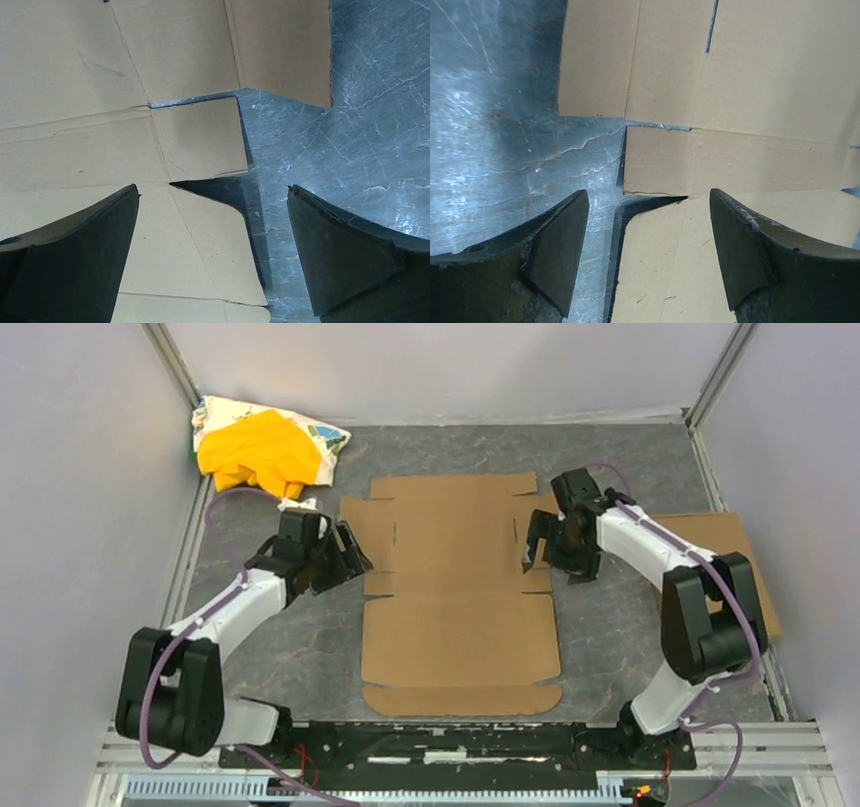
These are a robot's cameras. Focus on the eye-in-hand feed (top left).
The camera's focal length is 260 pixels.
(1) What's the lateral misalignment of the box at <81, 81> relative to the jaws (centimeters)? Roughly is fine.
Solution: About 8 cm to the left, I think.
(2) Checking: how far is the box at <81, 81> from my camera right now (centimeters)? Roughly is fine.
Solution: About 17 cm from the camera.
